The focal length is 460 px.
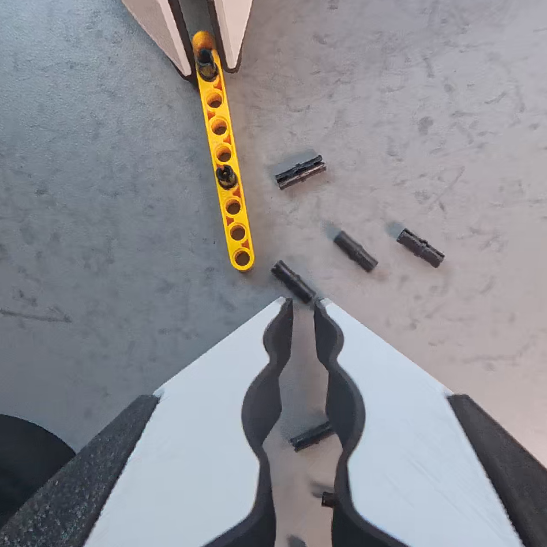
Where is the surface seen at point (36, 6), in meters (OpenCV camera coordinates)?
(-0.072, -0.080, 0.171)

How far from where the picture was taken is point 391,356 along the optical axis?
0.339ft

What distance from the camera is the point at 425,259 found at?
14.9cm

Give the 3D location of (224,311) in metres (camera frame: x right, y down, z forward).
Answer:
(-0.015, 0.015, 0.158)

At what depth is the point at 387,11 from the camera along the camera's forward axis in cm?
15.9

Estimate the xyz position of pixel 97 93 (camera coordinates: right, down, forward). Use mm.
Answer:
(-55, -54, 167)

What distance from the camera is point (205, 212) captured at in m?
0.161

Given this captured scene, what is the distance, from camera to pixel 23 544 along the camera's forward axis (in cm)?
6.4

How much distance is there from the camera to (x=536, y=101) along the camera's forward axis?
0.499ft

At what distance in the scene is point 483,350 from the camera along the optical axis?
0.148 m

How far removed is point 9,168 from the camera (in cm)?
16.8

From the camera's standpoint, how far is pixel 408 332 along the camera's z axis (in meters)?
0.151
